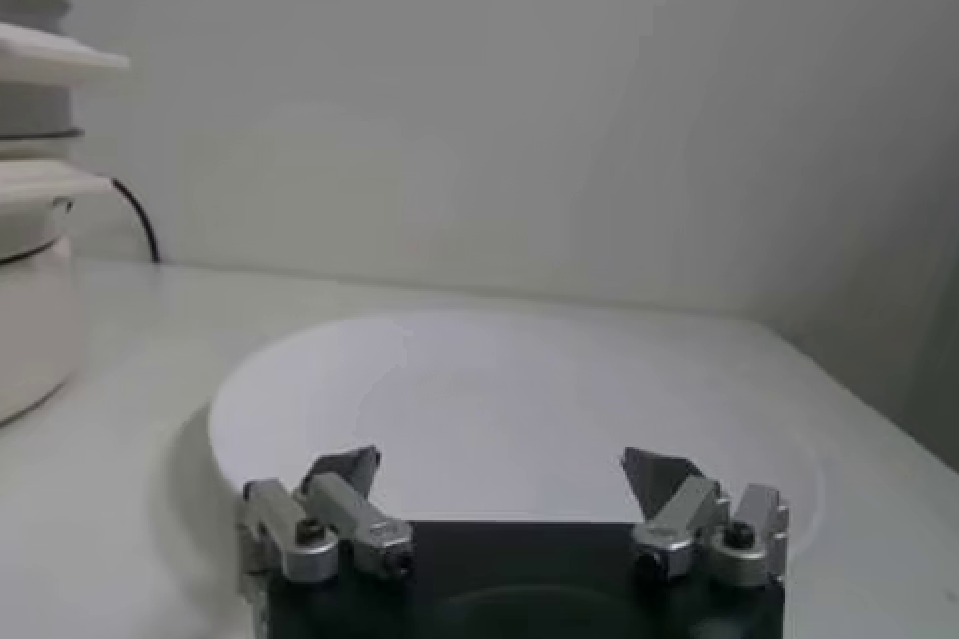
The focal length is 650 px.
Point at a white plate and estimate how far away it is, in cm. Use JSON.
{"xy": [501, 402], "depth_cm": 41.3}
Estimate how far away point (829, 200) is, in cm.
63.1
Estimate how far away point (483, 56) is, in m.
0.598
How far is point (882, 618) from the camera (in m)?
0.261
